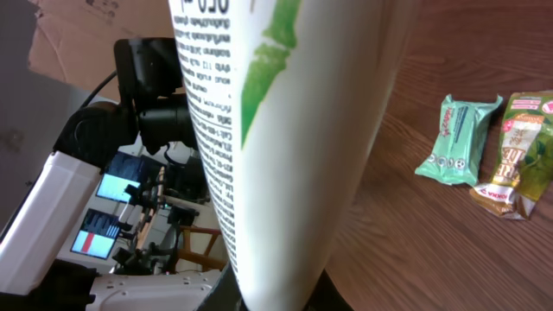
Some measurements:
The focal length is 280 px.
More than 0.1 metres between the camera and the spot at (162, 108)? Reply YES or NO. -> YES
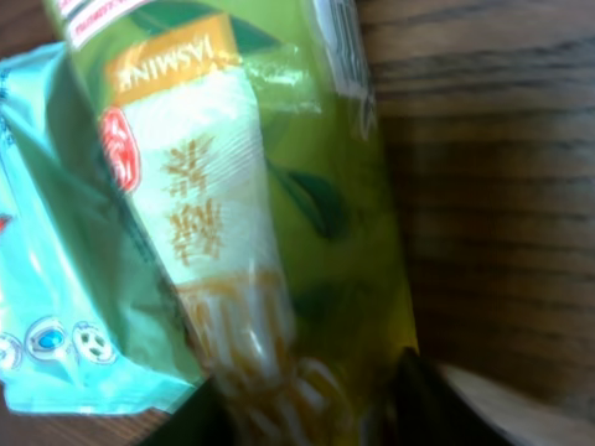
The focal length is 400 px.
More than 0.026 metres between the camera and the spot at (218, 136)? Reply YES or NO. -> YES
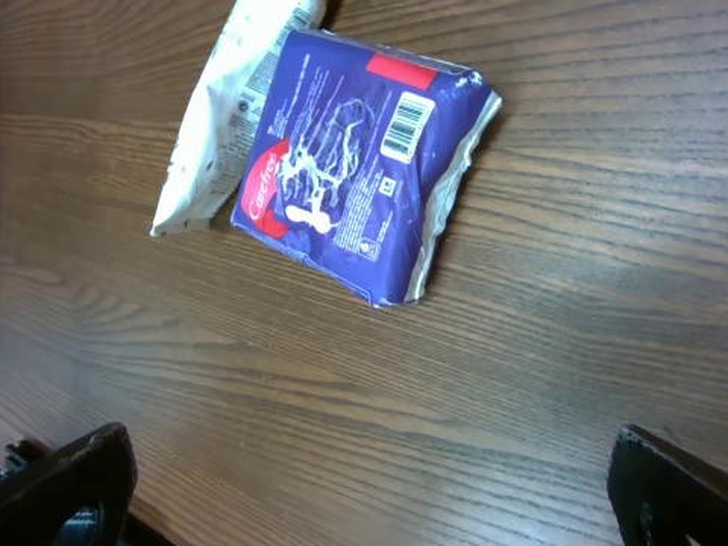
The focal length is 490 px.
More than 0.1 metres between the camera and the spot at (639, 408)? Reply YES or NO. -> YES
